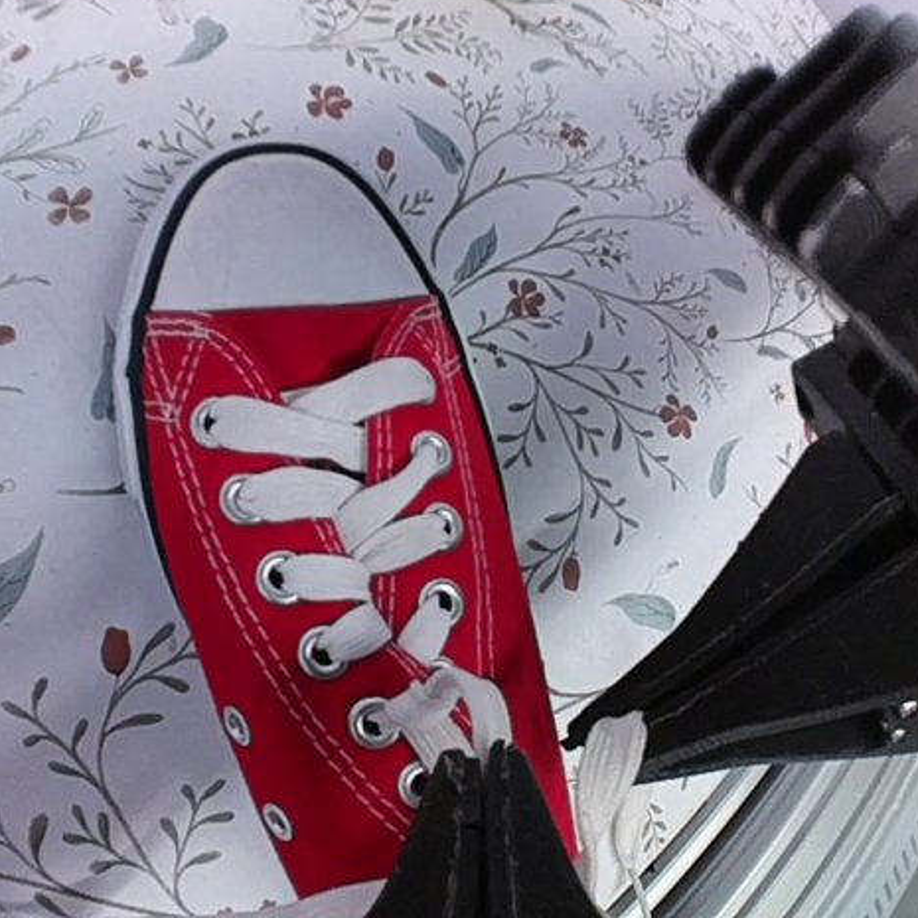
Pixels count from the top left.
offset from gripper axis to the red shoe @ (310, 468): 3.3 centimetres left and 2.7 centimetres up
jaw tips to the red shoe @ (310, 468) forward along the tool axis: 4.9 centimetres
